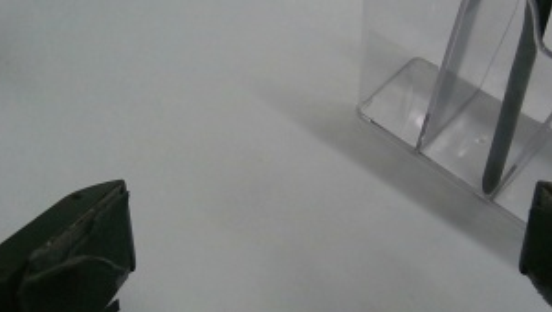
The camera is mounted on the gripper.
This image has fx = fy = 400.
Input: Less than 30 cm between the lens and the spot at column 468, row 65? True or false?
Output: True.
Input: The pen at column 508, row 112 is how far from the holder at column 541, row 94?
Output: Roughly 1.6 cm.
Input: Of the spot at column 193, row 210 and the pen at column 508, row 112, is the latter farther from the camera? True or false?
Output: False.
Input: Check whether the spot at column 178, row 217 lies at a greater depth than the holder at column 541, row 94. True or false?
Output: True.
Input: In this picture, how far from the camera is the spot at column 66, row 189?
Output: Looks like 21.9 cm.
